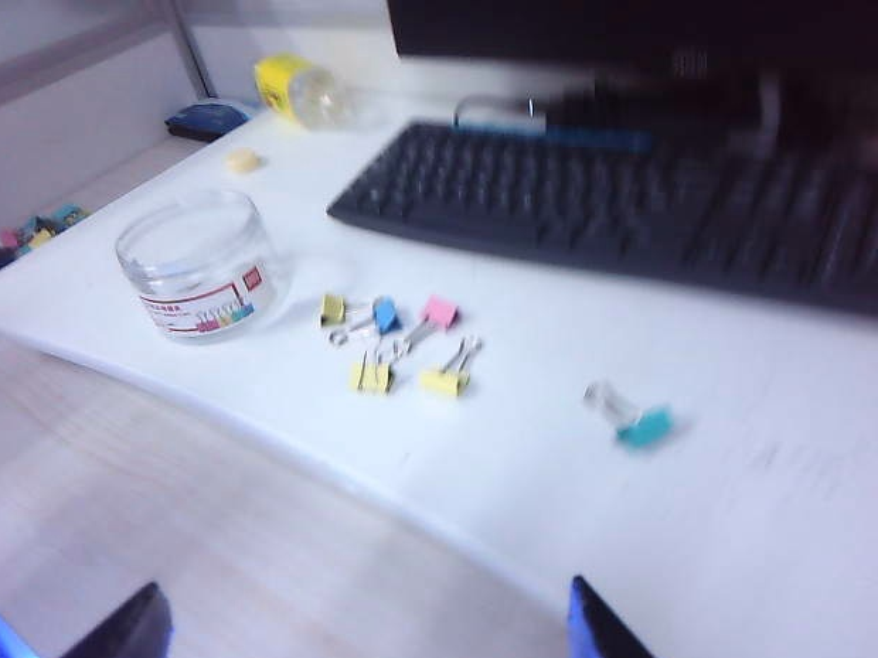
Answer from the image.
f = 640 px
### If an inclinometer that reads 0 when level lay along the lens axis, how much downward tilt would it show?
About 40 degrees.

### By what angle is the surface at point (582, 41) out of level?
About 89 degrees.

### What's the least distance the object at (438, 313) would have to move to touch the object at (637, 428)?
About 10 cm.

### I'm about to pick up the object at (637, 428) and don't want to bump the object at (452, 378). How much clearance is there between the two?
About 7 cm.

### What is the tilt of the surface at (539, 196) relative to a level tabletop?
About 7 degrees.

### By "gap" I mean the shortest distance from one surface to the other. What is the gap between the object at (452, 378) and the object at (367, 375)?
About 2 cm.

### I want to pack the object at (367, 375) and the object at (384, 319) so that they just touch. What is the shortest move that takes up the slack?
About 2 cm.

